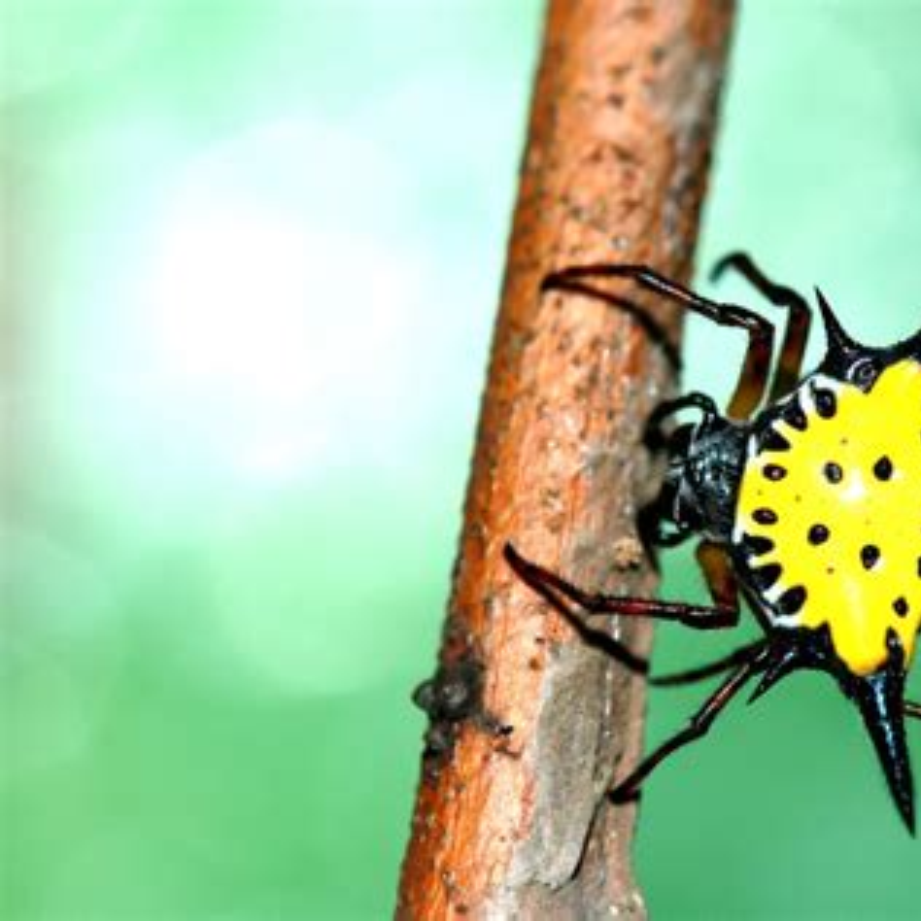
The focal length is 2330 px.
depth reading for the spiny orb weaver spider near (x=832, y=511) (metres): 0.05
the spot at pixel (x=913, y=601) range from camera (metres): 0.05
Euclidean distance the spot at pixel (x=852, y=598) to the spot at pixel (x=546, y=304) (metres): 0.01
the spot at pixel (x=546, y=304) depth (metres): 0.05
the spot at pixel (x=823, y=523) camera distance (metres): 0.05
distance from camera to the spot at pixel (x=852, y=598) (metres): 0.05
